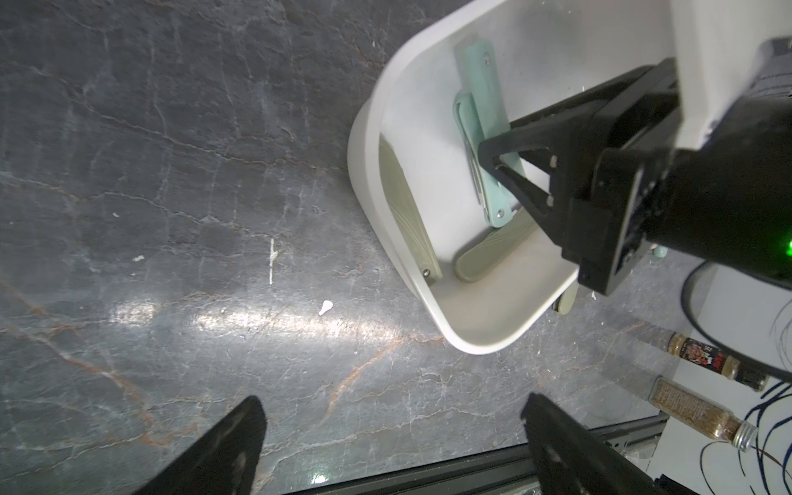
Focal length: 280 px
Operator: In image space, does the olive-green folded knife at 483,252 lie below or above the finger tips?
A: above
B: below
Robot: A
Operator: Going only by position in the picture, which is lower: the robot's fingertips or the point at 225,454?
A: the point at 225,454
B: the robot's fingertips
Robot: A
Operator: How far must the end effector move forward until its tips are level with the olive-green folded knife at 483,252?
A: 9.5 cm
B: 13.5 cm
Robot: B
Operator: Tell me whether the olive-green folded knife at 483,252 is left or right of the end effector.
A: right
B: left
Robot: A
